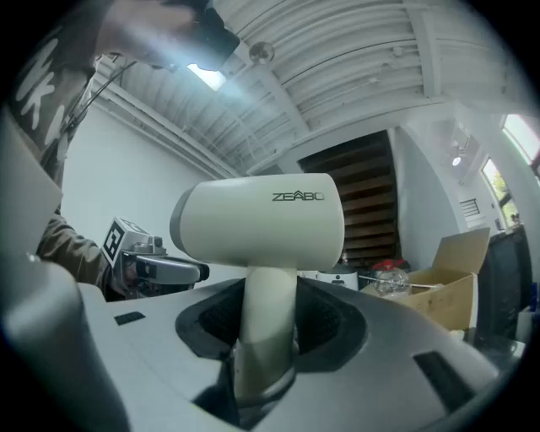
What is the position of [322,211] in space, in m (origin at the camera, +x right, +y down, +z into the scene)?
(0.031, -0.002, 0.073)

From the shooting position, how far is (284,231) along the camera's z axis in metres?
0.075

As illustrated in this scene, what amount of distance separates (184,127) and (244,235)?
6.281 ft

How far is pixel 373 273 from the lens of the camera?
49.59 inches

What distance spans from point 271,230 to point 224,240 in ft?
0.109

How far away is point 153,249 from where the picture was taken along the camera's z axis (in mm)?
174

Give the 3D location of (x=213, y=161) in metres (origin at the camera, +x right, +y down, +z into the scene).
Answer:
(-0.860, -0.810, 1.757)

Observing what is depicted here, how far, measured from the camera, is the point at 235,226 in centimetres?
8.0

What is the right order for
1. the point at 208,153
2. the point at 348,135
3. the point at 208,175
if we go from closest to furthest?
the point at 348,135 < the point at 208,153 < the point at 208,175

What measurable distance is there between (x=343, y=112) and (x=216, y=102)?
60.48 inches

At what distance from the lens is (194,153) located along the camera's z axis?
5.291ft

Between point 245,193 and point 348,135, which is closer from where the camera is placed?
point 245,193

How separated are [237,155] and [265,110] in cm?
90.4

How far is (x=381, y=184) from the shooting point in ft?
4.671

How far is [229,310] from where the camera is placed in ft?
0.227

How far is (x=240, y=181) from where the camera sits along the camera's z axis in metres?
0.093

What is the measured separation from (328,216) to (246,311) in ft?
0.274

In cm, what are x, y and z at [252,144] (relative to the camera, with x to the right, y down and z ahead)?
(-27.3, -106.9, 178.4)

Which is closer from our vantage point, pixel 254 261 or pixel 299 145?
pixel 254 261

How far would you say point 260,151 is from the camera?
1.879 m

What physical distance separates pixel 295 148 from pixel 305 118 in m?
0.394

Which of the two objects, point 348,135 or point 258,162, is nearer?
point 348,135

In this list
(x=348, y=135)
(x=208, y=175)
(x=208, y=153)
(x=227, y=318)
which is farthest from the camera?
(x=208, y=175)
